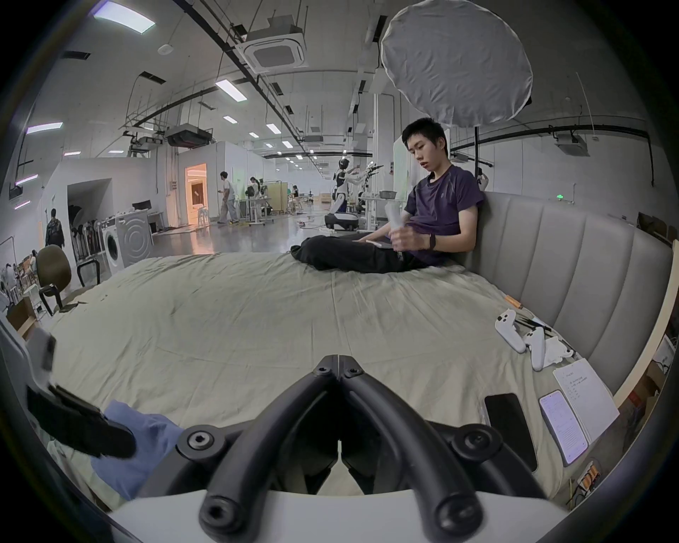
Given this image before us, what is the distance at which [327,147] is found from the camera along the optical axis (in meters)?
5.995

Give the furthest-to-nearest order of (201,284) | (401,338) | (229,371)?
(201,284), (401,338), (229,371)

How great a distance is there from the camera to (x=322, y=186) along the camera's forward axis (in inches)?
243.28

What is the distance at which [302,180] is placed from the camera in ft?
19.900

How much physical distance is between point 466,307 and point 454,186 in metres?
0.502

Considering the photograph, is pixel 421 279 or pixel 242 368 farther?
pixel 421 279

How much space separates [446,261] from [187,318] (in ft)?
3.385

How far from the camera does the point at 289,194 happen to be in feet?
19.699

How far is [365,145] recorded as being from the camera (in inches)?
225.84

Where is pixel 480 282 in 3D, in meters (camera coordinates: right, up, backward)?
(0.549, -0.042, -0.658)

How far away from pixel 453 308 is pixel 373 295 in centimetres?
24.5

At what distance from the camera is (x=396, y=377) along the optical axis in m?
0.315

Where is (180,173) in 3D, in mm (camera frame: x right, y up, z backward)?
(-5555, 3448, -5016)

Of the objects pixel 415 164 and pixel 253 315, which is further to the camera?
pixel 415 164

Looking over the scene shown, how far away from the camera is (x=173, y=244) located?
362.5 cm

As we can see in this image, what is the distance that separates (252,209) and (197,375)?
20.219 feet

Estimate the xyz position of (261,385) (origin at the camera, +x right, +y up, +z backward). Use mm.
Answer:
(-133, -193, -292)

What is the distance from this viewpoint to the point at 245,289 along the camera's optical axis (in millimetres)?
618

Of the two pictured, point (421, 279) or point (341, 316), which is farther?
point (421, 279)

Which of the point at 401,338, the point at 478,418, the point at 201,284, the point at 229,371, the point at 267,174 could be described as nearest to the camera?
the point at 478,418

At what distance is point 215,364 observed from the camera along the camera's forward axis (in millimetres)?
317

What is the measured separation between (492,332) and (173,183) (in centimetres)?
834.3

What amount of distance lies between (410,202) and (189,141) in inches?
284.73
